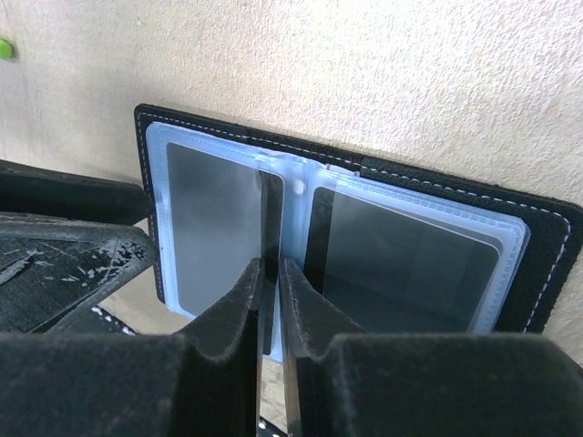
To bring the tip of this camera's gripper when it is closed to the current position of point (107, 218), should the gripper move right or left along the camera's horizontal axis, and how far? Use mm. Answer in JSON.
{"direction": "left", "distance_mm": 67}

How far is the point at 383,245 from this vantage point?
0.125 m

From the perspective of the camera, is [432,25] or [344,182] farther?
[344,182]

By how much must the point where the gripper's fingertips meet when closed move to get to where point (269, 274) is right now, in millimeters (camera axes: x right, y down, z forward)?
(-1, 4, 5)

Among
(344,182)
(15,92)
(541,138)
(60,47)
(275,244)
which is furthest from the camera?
(15,92)

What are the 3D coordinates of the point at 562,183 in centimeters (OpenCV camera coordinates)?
(6.5, -0.8, 9.7)

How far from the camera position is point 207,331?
7.9cm

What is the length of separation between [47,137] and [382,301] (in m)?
0.204

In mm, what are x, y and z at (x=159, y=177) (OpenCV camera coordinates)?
(-57, -17, 169)

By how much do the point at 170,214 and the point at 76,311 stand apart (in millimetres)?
63

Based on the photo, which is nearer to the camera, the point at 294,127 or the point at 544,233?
the point at 544,233

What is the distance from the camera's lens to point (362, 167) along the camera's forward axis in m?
0.121

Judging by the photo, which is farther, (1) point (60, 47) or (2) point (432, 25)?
(1) point (60, 47)

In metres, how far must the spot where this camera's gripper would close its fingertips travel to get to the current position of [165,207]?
0.059

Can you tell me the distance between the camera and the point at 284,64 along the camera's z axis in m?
0.124

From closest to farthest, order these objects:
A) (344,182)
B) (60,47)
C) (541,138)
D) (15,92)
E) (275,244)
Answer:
(541,138) → (344,182) → (275,244) → (60,47) → (15,92)

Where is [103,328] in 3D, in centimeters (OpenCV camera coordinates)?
(-13.3, 7.8, 27.2)

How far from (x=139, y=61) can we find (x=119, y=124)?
1.37 inches

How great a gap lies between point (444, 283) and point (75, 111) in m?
0.187

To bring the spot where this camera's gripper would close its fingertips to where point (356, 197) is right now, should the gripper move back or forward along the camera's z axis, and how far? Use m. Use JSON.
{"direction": "back", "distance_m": 0.025}

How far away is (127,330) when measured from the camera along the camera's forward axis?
25.6 centimetres

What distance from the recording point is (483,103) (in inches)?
3.91

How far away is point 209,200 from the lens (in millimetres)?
159

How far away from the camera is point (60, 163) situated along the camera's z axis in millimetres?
222

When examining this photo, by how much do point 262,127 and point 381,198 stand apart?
0.157 ft

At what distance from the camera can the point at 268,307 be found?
0.161m
